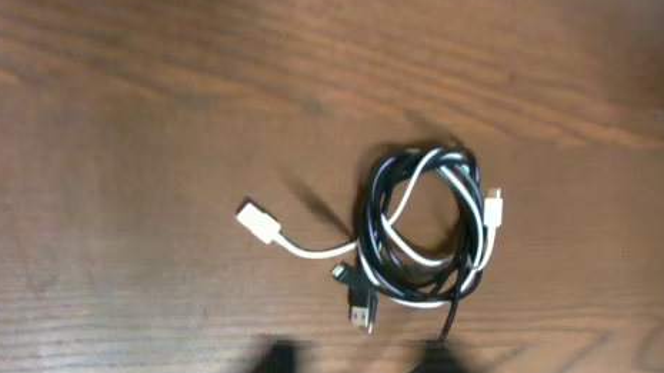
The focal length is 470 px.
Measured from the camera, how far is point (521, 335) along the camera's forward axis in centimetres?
38.6

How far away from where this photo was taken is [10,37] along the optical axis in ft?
0.85

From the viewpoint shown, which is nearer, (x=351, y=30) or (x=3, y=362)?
(x=3, y=362)

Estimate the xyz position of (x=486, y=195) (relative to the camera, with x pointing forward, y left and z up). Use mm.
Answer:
(378, -128, -7)

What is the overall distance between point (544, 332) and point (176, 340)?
306 mm

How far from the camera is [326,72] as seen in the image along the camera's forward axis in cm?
32.9

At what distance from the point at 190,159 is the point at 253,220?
54mm

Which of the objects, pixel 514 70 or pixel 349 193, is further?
pixel 514 70

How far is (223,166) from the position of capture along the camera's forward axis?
0.981ft

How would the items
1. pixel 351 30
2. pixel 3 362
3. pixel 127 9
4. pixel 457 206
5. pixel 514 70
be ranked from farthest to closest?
pixel 514 70, pixel 457 206, pixel 351 30, pixel 127 9, pixel 3 362

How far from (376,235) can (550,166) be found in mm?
197

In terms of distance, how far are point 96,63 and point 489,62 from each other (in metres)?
0.29

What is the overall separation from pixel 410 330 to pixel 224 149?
189mm

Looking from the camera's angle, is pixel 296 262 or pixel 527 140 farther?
pixel 527 140

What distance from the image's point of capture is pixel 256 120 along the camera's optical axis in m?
0.31

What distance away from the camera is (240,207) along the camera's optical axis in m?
0.30

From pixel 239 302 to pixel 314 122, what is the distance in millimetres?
130

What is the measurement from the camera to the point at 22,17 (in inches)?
10.33

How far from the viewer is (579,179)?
422 mm

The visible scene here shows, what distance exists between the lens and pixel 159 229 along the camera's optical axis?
0.28m

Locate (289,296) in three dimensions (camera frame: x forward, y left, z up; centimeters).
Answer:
(31.0, 2.8, -7.3)

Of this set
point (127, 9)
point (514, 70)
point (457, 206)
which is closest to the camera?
point (127, 9)

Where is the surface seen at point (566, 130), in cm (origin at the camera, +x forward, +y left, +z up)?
(41.8, -21.8, 5.2)
